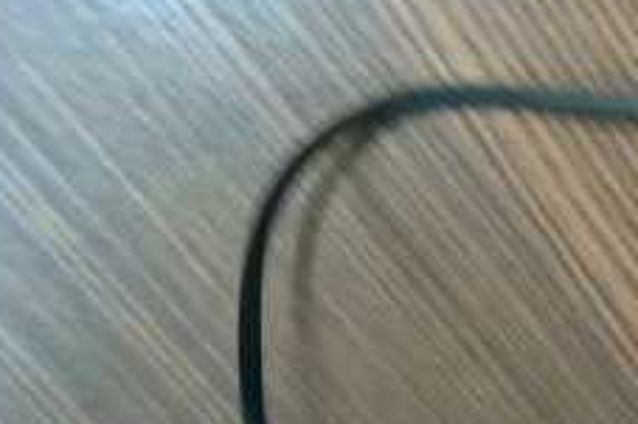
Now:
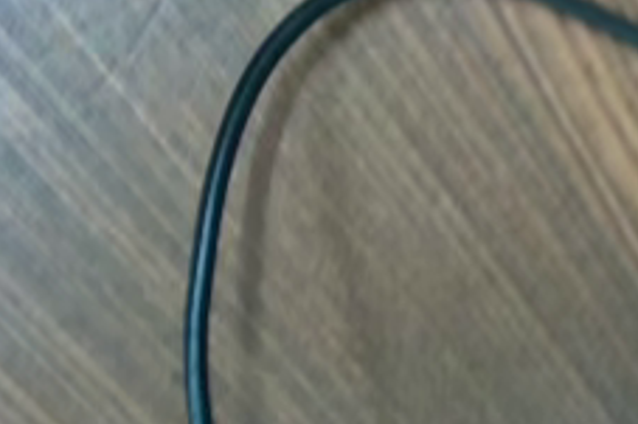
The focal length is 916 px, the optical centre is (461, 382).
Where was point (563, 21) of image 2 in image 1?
[524, 121]
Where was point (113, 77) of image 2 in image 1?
[137, 191]
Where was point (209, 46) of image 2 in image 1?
[218, 162]
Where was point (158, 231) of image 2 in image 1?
[175, 323]
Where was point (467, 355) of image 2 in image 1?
out of view
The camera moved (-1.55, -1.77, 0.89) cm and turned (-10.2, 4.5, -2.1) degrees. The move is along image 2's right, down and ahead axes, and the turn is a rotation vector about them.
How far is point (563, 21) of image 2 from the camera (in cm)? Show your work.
Same point in image 1: (524, 121)
Lens distortion: small
With the camera's turn undone = (524, 121) rotated by (10.2, -4.5, 2.1) degrees = (467, -64)
Parallax in x = 467 − 563 = -96 px
Pixels from centre = 467 − 461 = 6 px
Depth = (focal length × move right − pixels from centre × move ahead) / parallax = (916 × (-1.55) − 6 × 0.89) / (-96) = (-1419.8 − 5.34) / (-96) = -1425.14 / (-96) = 14.8 cm
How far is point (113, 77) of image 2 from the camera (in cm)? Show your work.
Same point in image 1: (137, 191)
Lens distortion: small
With the camera's turn undone = (137, 191) rotated by (10.2, -4.5, 2.1) degrees = (43, -12)
Parallax in y = -12 − 77 = -89 px
Pixels from centre = -12 − 382 = -394 px
Depth = (focal length × move down − pixels from centre × move ahead) / parallax = (916 × (-1.77) − (-394) × 0.89) / (-89) = (-1621.32 − (-350.66)) / (-89) = -1270.66 / (-89) = 14.3 cm
